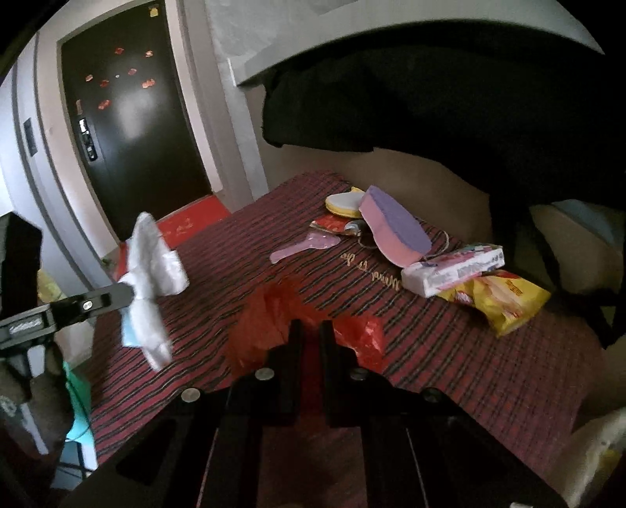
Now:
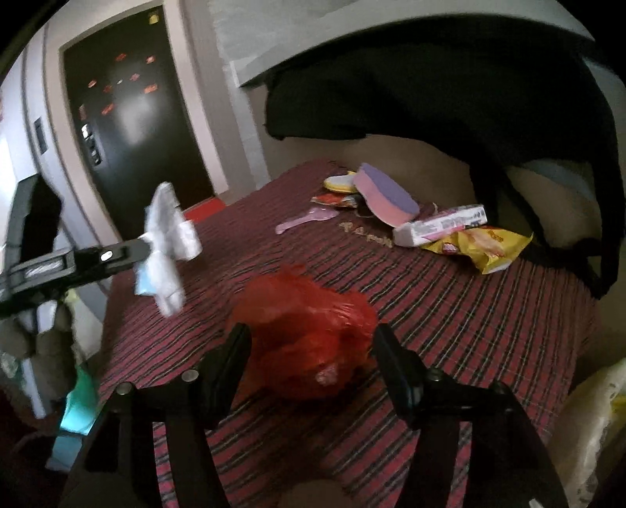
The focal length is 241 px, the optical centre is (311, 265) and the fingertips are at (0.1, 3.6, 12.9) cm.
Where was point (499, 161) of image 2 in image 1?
[523, 197]
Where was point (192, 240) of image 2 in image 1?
[178, 274]
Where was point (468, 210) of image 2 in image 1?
[486, 254]
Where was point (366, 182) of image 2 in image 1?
[374, 212]
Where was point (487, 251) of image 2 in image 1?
[504, 309]
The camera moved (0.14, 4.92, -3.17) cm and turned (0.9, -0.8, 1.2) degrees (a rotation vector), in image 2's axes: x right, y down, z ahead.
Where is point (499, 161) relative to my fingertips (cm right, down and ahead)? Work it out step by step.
Match in image 1: (523, 197)
Lens distortion: too large to triangulate
Depth by eye ≈ 18.8 cm
Right of the camera ≈ 21.0 cm
Down from the camera ≈ -11.6 cm
From the fingertips = (right, down, depth) − fingertips = (21.0, -11.6, 18.8) − (0.1, 3.6, 12.9) = (20.9, -15.2, 5.9) cm
If I closed now, would that point be between the fingertips? no
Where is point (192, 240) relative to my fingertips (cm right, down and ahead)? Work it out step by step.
Match in image 1: (178, 274)
Lens distortion: too large to triangulate
Depth by eye ≈ 21.9 cm
Right of the camera ≈ -11.8 cm
Down from the camera ≈ -2.4 cm
From the fingertips = (right, down, depth) − fingertips = (-11.8, -2.4, 21.9) − (0.1, 3.6, 12.9) = (-11.9, -6.0, 9.0) cm
If I closed now, would that point be between the fingertips? no
